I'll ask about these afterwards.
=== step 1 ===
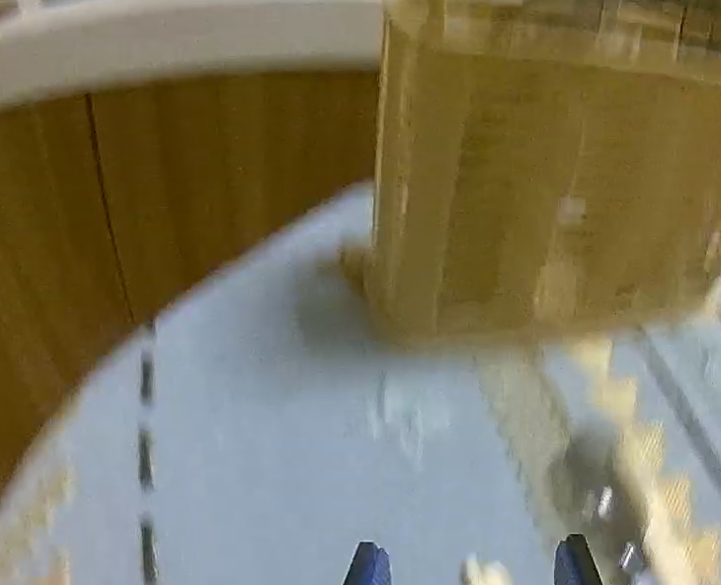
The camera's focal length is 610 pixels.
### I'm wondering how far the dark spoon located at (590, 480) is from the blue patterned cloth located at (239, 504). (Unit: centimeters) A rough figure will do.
14

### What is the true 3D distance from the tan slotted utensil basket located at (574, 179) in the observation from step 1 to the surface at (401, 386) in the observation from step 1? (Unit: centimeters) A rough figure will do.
11

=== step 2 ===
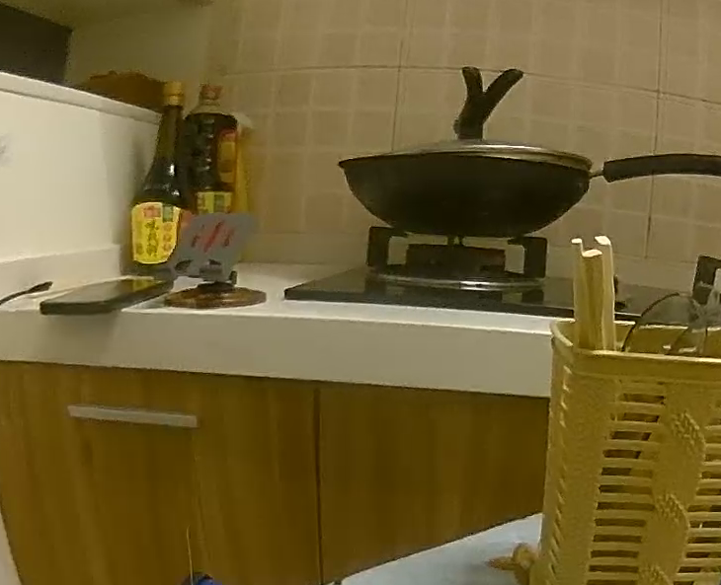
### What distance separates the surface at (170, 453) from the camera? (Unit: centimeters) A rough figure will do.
52

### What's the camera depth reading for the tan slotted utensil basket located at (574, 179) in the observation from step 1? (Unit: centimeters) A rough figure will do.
22

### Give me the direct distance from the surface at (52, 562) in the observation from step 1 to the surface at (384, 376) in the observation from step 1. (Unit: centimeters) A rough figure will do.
16

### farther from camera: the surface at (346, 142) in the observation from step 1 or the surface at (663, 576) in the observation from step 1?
surface at (346, 142) in the observation from step 1

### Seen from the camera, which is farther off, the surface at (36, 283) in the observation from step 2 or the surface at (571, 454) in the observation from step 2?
surface at (36, 283) in the observation from step 2

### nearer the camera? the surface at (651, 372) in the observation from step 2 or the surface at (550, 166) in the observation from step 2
surface at (651, 372) in the observation from step 2

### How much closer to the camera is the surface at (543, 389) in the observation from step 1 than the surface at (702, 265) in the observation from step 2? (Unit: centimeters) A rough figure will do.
45

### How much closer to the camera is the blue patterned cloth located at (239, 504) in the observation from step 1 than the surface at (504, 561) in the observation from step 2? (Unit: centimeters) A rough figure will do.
10

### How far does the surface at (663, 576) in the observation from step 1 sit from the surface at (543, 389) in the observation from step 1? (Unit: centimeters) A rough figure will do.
10

